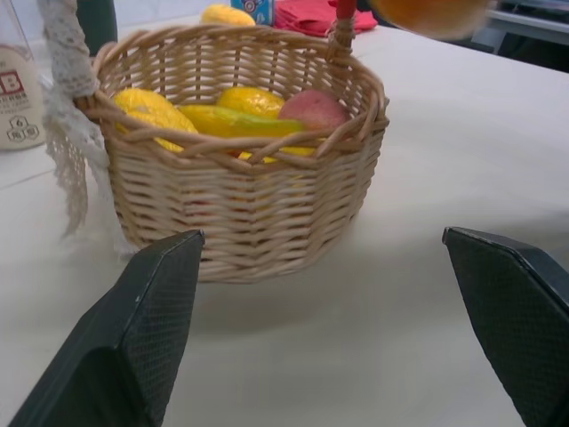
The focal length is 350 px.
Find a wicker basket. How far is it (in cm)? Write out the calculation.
Position in the image: (269, 217)
Opposite edges: (110, 158), (380, 147)
Apparent size = sqrt((380 - 110)^2 + (158 - 147)^2) = 270 px
True size ≈ 14.9 cm
Depth = focal length * true size / apparent size = 350 * 14.9 / 270 = 19.3 cm
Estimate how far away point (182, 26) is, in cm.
27.3
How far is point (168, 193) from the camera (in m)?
0.17
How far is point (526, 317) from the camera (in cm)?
6.8
